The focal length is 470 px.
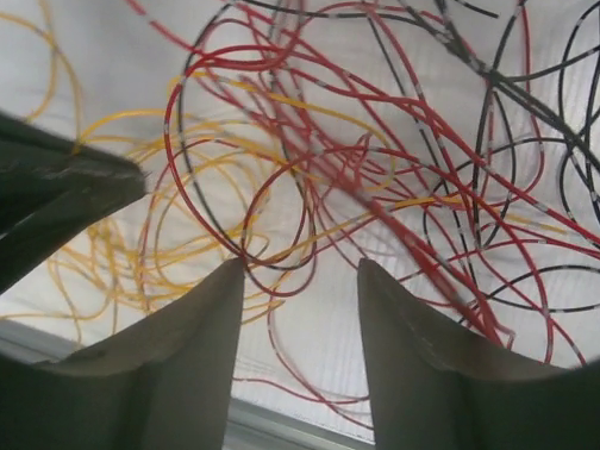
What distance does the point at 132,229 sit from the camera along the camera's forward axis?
0.878 ft

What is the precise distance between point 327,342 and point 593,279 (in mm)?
128

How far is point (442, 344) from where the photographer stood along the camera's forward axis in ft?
0.269

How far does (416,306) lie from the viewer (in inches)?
4.07

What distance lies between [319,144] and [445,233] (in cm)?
7.2

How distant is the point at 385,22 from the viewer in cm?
19.6

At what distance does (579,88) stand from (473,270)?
0.087m

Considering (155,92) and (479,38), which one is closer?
(479,38)

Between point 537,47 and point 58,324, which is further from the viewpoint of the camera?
point 58,324

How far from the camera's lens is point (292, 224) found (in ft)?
0.774

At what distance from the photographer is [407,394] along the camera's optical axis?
0.080 m

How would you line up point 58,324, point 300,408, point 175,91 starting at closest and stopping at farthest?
point 175,91
point 300,408
point 58,324

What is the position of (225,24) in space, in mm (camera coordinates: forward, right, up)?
(218, -35, 95)

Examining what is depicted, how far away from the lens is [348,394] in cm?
25.4

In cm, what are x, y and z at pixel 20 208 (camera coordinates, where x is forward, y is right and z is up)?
(16.4, -9.9, 0.6)

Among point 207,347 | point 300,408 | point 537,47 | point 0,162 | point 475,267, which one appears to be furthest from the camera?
point 300,408

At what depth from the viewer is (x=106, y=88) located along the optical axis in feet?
0.813

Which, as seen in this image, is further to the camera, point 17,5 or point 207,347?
point 17,5

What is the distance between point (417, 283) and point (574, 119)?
9.7 cm

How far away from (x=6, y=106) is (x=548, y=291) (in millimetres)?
308

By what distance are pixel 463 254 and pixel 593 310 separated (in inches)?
2.35

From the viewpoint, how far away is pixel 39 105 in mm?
264

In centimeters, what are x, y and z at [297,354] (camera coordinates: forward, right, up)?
(25.7, -0.1, -7.1)
